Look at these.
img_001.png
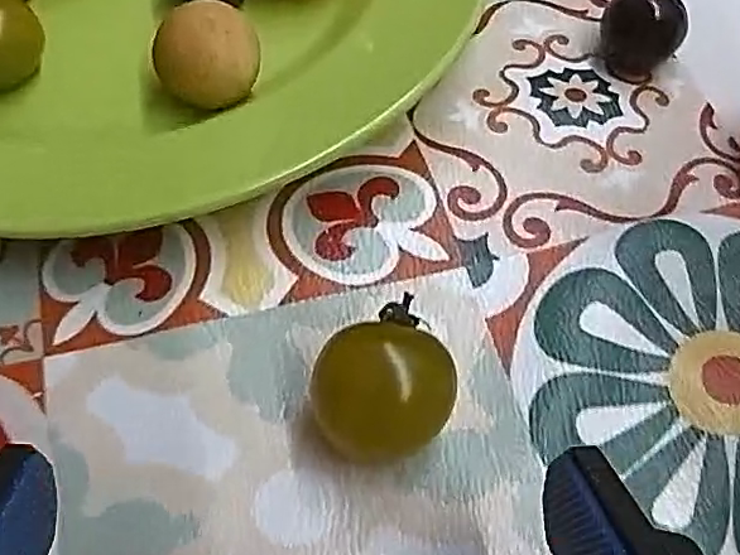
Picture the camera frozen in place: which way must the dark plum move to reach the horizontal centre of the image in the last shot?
Left.
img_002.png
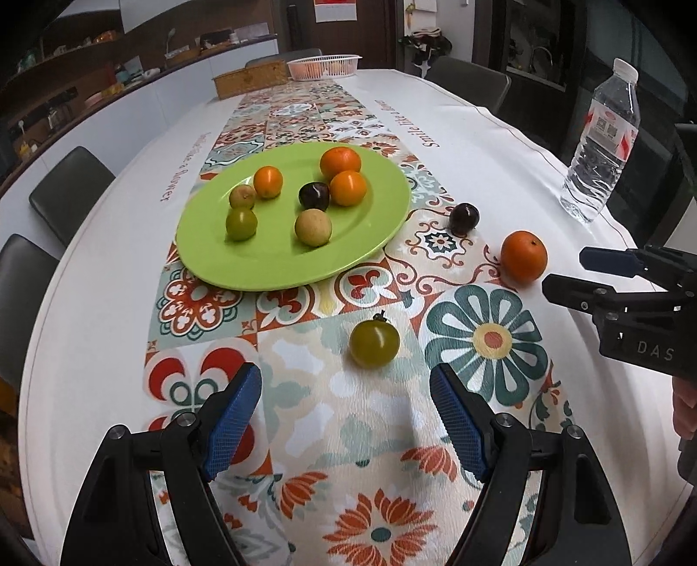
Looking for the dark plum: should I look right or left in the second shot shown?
Right.
